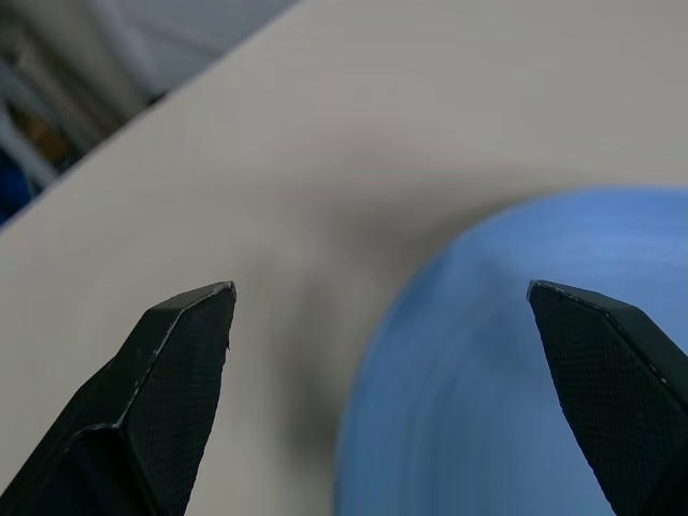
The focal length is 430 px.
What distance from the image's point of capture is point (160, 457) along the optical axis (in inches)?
2.53

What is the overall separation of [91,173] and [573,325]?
20.3 cm

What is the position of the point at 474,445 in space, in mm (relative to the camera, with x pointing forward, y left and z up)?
(119, -37, -53)

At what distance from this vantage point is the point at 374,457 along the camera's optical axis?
0.373ft

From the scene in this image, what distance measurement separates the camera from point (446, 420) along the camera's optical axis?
4.81 inches

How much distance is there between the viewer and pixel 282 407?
12.8 cm

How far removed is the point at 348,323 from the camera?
5.67 inches

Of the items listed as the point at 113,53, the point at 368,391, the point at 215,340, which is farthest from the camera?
the point at 113,53

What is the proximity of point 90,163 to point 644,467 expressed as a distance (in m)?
0.225

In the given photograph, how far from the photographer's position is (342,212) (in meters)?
0.170

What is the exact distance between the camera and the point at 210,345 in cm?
8.6

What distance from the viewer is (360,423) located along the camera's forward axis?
116mm

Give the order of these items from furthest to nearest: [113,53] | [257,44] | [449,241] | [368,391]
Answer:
[113,53]
[257,44]
[449,241]
[368,391]

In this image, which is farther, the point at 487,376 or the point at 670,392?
the point at 487,376

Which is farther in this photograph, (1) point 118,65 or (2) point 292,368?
(1) point 118,65

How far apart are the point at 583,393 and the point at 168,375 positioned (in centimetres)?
7.5

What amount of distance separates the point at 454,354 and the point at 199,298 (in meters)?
0.081

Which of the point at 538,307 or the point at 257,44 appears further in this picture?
the point at 257,44

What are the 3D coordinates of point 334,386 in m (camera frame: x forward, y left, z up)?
(0.132, 0.003, -0.040)

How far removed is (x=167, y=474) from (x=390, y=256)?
107 mm

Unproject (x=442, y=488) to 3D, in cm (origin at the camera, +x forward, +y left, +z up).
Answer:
(11.3, -2.7, -6.2)

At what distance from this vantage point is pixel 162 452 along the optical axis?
2.55 inches

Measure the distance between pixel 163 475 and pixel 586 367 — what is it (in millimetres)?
76
